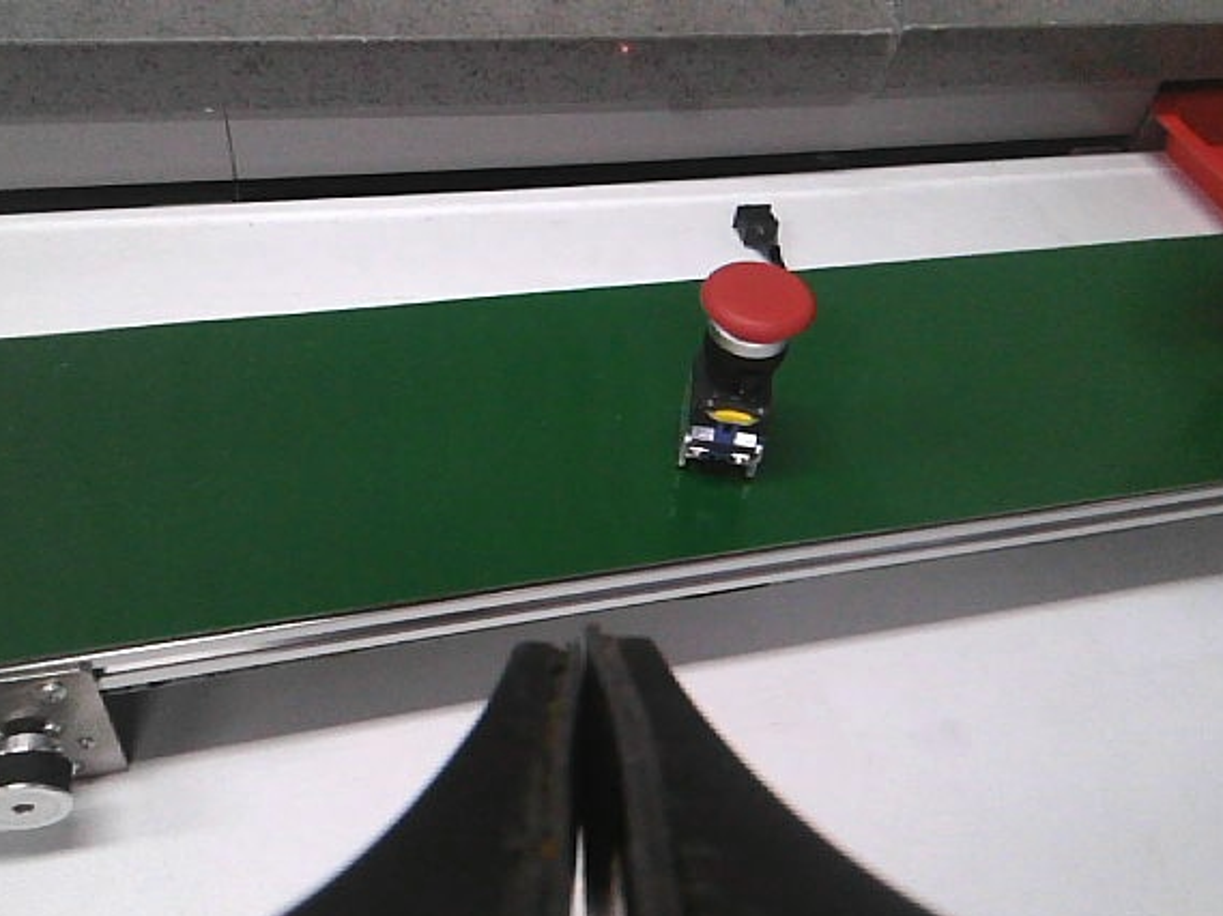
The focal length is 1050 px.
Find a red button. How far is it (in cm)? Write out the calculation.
Position in the image: (759, 302)
Edges: (701, 303), (815, 303)
Span in pixels = 815 - 701 = 114 px
True span ≈ 3.7 cm
Depth = focal length · true span / span in pixels = 1050 · 3.7 / 114 = 34.1 cm
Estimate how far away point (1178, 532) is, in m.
0.487
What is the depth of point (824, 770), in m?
0.394
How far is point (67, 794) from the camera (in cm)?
32.7
